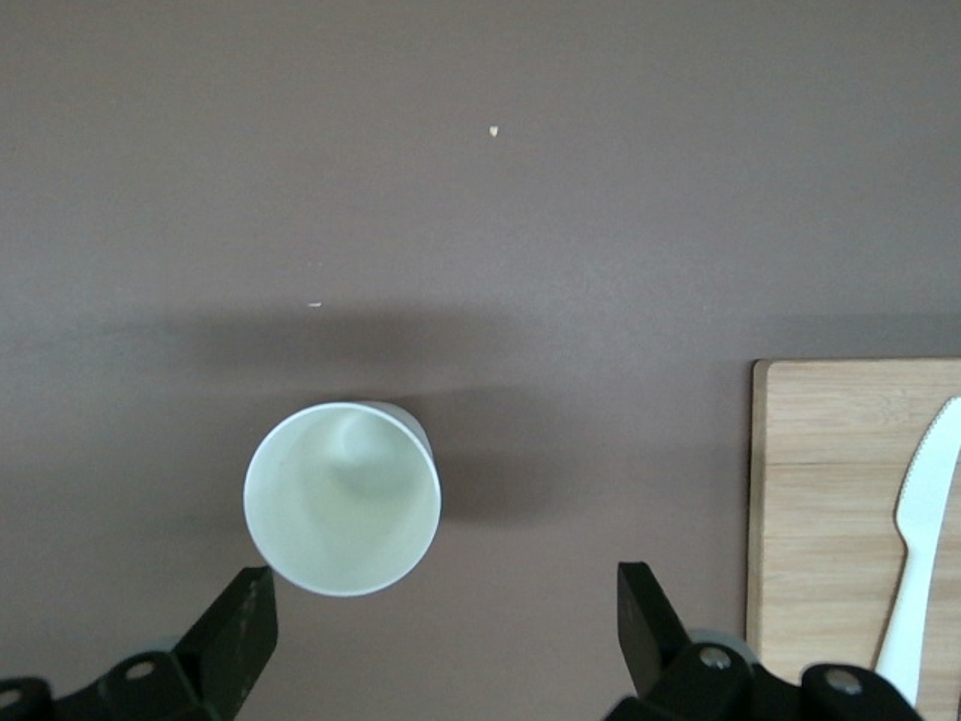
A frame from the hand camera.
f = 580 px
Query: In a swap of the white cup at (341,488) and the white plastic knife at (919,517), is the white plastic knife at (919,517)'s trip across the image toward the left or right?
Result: left
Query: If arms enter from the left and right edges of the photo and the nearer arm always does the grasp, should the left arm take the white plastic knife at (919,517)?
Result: no
